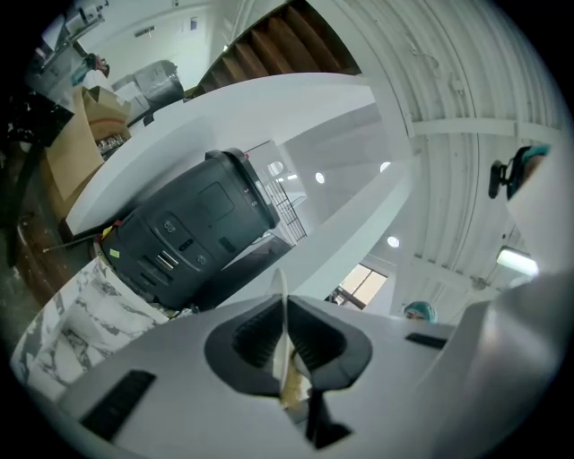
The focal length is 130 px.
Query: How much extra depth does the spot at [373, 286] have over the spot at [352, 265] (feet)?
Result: 13.0
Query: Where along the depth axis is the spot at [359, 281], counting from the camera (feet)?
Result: 16.7
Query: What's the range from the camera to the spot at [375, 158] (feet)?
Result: 11.1
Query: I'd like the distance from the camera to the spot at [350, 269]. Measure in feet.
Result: 2.1
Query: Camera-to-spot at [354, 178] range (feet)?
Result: 14.0
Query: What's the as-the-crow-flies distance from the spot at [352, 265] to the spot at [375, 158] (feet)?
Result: 14.2
